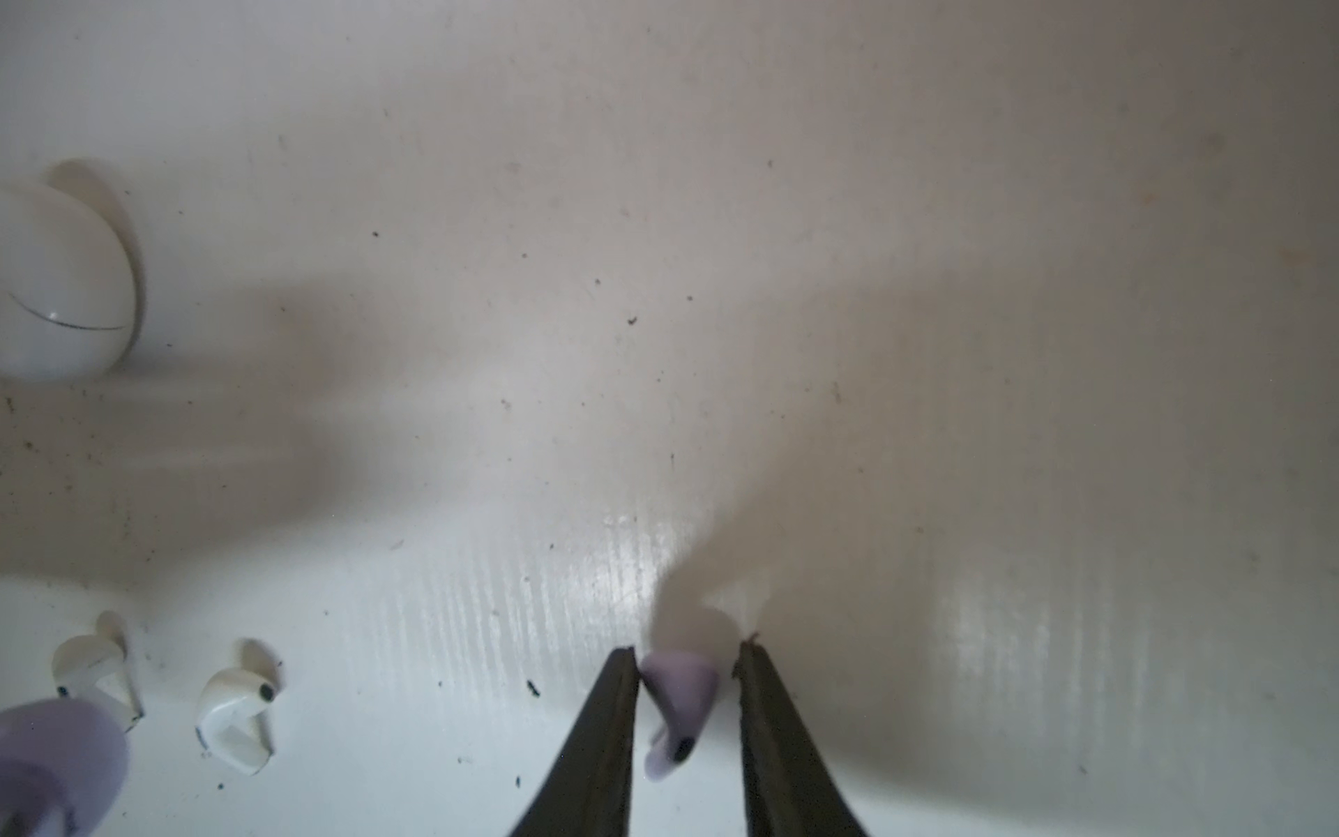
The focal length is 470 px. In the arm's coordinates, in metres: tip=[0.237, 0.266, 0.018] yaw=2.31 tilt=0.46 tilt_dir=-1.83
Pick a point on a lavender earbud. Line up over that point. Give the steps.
Lavender earbud: at (681, 678)
Going straight down, the gripper lands at: (691, 645)
Error right in the image ~ -0.001 m
Error up in the image ~ -0.006 m
Image right, in the arm's axes = (cos(yaw), sin(yaw)) = (cos(2.31), sin(2.31)) = (-0.674, 0.739)
Image up, in the arm's axes = (-sin(yaw), cos(yaw)) = (-0.739, -0.674)
Move = error right * image right + error up * image up = -0.001 * (-0.674, 0.739) + (-0.006) * (-0.739, -0.674) = (0.005, 0.003) m
Goal = tip + move = (0.237, 0.266) + (0.005, 0.003) = (0.242, 0.269) m
Distance to move = sqrt(0.005**2 + 0.003**2) = 0.006 m
Lined up before the move (within 0.02 m)? 0.006 < 0.02, so yes
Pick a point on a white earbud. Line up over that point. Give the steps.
White earbud: at (239, 692)
Going straight down, the gripper lands at: (691, 645)
Error right in the image ~ -0.123 m
Error up in the image ~ -0.026 m
Image right, in the arm's axes = (cos(yaw), sin(yaw)) = (cos(2.31), sin(2.31)) = (-0.674, 0.739)
Image up, in the arm's axes = (-sin(yaw), cos(yaw)) = (-0.739, -0.674)
Move = error right * image right + error up * image up = -0.123 * (-0.674, 0.739) + (-0.026) * (-0.739, -0.674) = (0.102, -0.073) m
Goal = tip + move = (0.237, 0.266) + (0.102, -0.073) = (0.339, 0.193) m
Distance to move = sqrt(0.102**2 + (-0.073)**2) = 0.125 m
Lined up before the move (within 0.02 m)? 0.125 >= 0.02, so no
